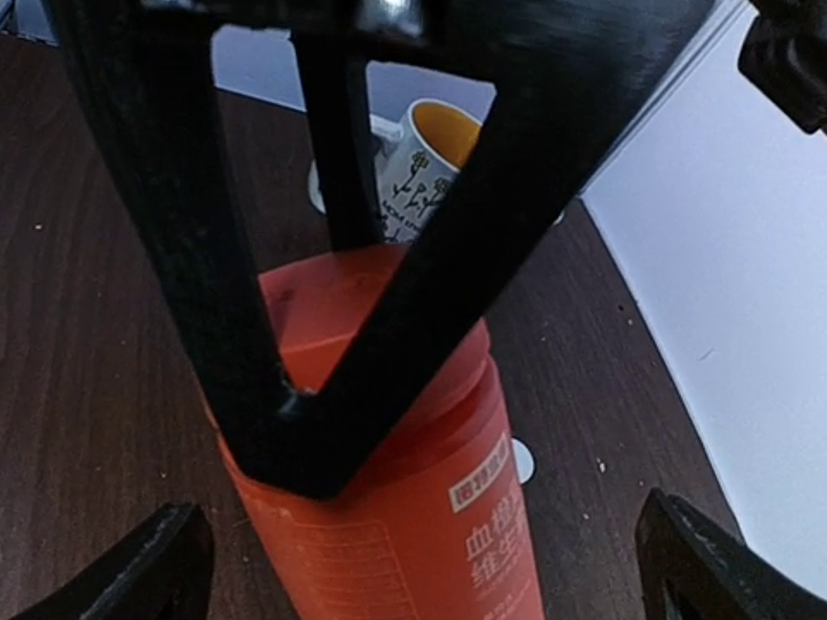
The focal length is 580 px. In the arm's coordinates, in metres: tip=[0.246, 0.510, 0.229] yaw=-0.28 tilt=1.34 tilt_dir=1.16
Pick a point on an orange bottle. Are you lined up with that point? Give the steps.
Orange bottle: at (420, 555)
Where the gripper would land if it went straight down: (425, 537)
Offset right in the image ≈ -0.004 m
Offset up in the image ≈ -0.006 m
Image right, in the arm's axes = (cos(yaw), sin(yaw)) = (cos(-0.28), sin(-0.28)) = (0.961, -0.276)
Image up, in the arm's axes = (-sin(yaw), cos(yaw)) = (0.276, 0.961)
Move = offset right · image right + offset up · image up = -0.004 · (0.961, -0.276) + (-0.006) · (0.276, 0.961) = (-0.005, -0.005) m
Goal = tip + move = (0.246, 0.510) + (-0.005, -0.005) = (0.241, 0.505) m
Distance to move = √((-0.005)² + (-0.005)²) = 0.007 m
Lined up (within 0.02 m)? 0.007 < 0.02, so yes
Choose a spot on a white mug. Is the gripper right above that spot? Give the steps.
White mug: at (425, 151)
Where the gripper would land if it went straight down: (425, 537)
Offset right in the image ≈ 0.054 m
Offset up in the image ≈ 0.290 m
Image right, in the arm's axes = (cos(yaw), sin(yaw)) = (cos(-0.28), sin(-0.28)) = (0.961, -0.276)
Image up, in the arm's axes = (-sin(yaw), cos(yaw)) = (0.276, 0.961)
Move = offset right · image right + offset up · image up = 0.054 · (0.961, -0.276) + 0.290 · (0.276, 0.961) = (0.132, 0.264) m
Goal = tip + move = (0.246, 0.510) + (0.132, 0.264) = (0.378, 0.774) m
Distance to move = √(0.132² + 0.264²) = 0.295 m
Lined up (within 0.02 m)? 0.295 ≥ 0.02, so no
